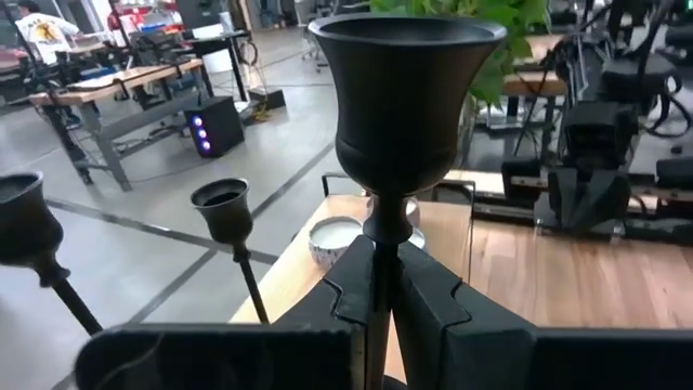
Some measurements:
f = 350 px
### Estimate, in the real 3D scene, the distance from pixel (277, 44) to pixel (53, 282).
5.78 m.

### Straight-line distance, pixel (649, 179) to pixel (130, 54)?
3.96 m.

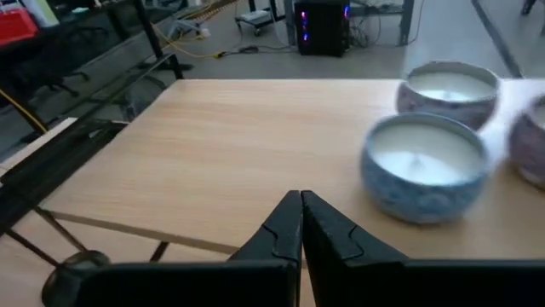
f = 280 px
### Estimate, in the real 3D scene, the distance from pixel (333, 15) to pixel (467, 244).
2.33 m.

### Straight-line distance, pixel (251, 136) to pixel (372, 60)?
2.24 m.

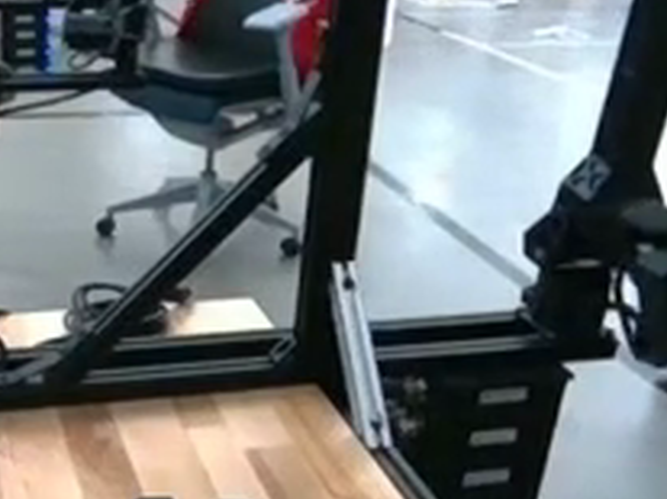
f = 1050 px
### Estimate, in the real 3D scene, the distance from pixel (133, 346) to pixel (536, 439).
0.40 m.

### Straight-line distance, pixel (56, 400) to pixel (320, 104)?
0.33 m.

